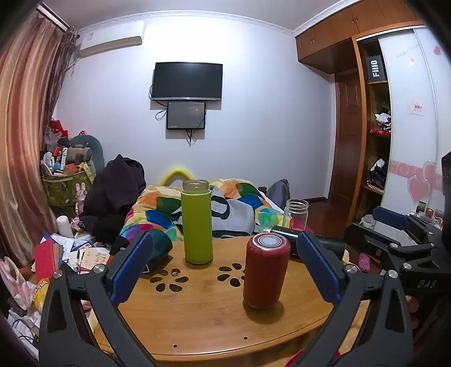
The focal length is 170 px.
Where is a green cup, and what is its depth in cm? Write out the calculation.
Location: (197, 222)
Opposite edges: (182, 222), (211, 221)
Apparent size = √((211 − 182)² + (222 − 221)²) = 29 px
Physical size ≈ 6.0 cm
Depth = focal length × physical size ÷ apparent size = 170 × 6.0 ÷ 29 = 35.2 cm
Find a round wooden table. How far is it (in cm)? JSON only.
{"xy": [197, 318], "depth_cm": 20.4}
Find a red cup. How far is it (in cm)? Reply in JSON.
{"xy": [266, 269], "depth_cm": 19.6}
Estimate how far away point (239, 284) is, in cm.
29.1
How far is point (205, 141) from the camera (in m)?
1.837
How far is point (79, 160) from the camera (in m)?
1.276
